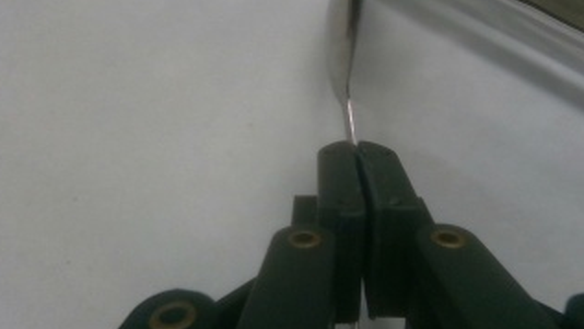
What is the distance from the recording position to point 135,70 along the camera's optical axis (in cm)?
14.0

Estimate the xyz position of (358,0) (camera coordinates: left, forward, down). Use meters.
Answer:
(-0.023, 0.134, -0.056)

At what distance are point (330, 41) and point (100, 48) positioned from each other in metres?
0.081

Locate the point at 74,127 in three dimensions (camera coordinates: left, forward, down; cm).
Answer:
(7.1, 13.6, -1.2)

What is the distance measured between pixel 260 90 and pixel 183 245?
0.054 metres

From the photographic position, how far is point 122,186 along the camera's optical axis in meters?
0.128

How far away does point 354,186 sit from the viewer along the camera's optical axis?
0.081 meters

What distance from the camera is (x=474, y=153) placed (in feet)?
0.385

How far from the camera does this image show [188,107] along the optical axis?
0.133 metres

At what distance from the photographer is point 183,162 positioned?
5.04 inches

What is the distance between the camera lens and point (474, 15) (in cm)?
12.9

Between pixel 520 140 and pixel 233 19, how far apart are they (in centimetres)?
10.3

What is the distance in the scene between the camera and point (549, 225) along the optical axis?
0.109 meters

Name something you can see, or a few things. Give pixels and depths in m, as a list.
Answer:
- spoon (349, 22): 0.133 m

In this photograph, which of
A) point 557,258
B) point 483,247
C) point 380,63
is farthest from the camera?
point 380,63

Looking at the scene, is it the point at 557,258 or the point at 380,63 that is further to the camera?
the point at 380,63

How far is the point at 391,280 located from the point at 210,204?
66 millimetres

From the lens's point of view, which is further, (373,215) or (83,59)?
(83,59)
